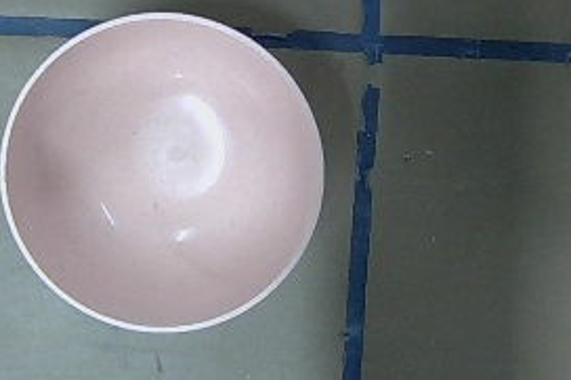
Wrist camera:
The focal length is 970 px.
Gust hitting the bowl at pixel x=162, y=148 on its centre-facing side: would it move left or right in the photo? left
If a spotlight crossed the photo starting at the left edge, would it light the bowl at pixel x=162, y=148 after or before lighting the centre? before
